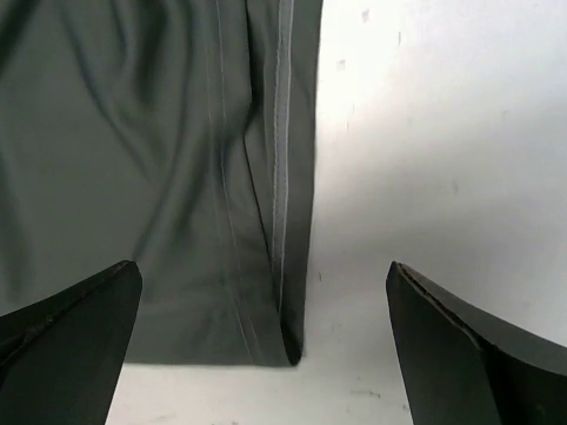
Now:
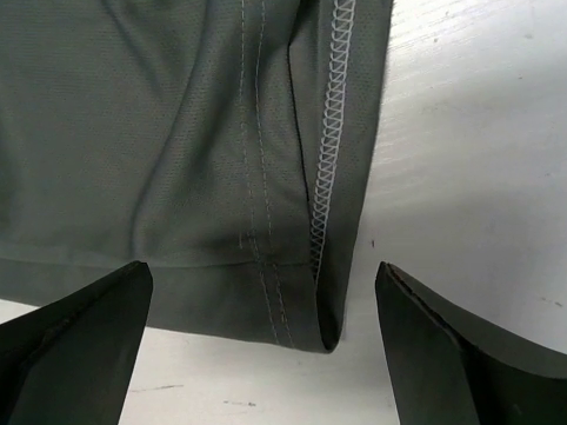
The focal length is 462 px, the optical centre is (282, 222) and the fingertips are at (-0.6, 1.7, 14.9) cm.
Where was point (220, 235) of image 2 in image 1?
[200, 282]
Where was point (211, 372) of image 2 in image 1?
[198, 401]
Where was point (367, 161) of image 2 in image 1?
[309, 216]
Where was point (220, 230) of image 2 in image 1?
[200, 277]
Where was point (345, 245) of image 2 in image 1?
[298, 281]
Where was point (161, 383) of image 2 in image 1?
[156, 415]
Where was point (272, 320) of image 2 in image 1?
[247, 345]
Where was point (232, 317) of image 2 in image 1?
[214, 347]
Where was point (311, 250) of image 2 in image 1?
[273, 285]
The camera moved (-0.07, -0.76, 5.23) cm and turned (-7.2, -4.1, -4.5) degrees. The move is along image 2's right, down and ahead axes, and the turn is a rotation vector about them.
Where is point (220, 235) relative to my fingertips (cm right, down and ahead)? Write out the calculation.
Same point in image 1: (200, 282)
Lens distortion: small
Corrected for the turn = (200, 282) rotated by (7.2, 4.1, 4.5) degrees = (232, 218)
Parallax in y = 218 - 235 = -17 px
Pixels from centre = 218 - 222 = -4 px
Depth = (focal length * move down - pixels from centre * move ahead) / parallax = (462 * (-0.76) - (-4) * 5.23) / (-17) = (-351.12 - (-20.92)) / (-17) = -330.2 / (-17) = 19.4 cm
Right of the camera = (x - centre x) * depth / focal length = (220 - 282) * 19.4 / 462 = -2.6 cm
Down from the camera = (y - centre y) * depth / focal length = (235 - 222) * 19.4 / 462 = 0.5 cm
From the fingertips = (right, down, depth) - fingertips = (-2.6, 0.5, 19.4) - (-0.6, 1.7, 14.9) = (-2.0, -1.2, 4.5) cm
Between the fingers? no
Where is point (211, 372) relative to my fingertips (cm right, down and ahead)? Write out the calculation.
Same point in image 1: (198, 401)
Lens distortion: small
Corrected for the turn = (198, 401) rotated by (7.2, 4.1, 4.5) degrees = (223, 330)
Parallax in y = 330 - 372 = -42 px
Pixels from centre = 330 - 222 = 108 px
Depth = (focal length * move down - pixels from centre * move ahead) / parallax = (462 * (-0.76) - 108 * 5.23) / (-42) = (-351.12 - 564.84) / (-42) = -915.96 / (-42) = 21.8 cm
Right of the camera = (x - centre x) * depth / focal length = (211 - 282) * 21.8 / 462 = -3.4 cm
Down from the camera = (y - centre y) * depth / focal length = (372 - 222) * 21.8 / 462 = 7.1 cm
From the fingertips = (right, down, depth) - fingertips = (-3.4, 7.1, 21.8) - (-0.6, 1.7, 14.9) = (-2.8, 5.4, 6.9) cm
Between the fingers? no
